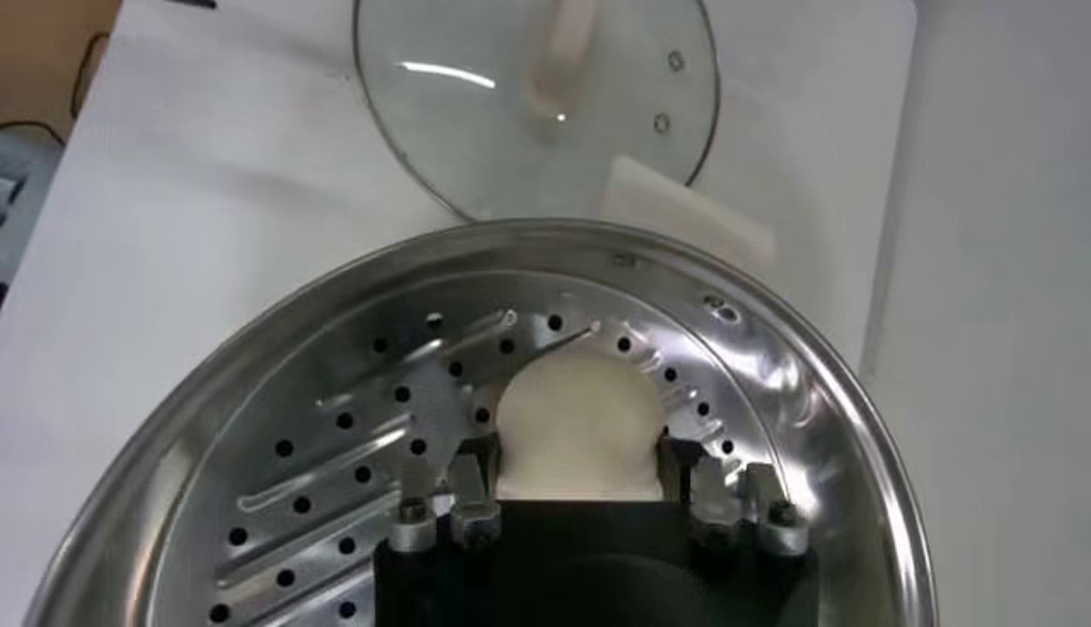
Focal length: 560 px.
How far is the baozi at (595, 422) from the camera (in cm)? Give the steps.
Physical size ≈ 6.5 cm
Endpoints: (496, 422), (662, 422)
Size in pixels = 662 - 496 = 166 px
Depth = focal length · physical size / size in pixels = 560 · 6.5 / 166 = 21.9 cm
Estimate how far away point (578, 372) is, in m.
0.223
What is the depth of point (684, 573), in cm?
13.4
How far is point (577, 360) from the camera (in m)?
0.227
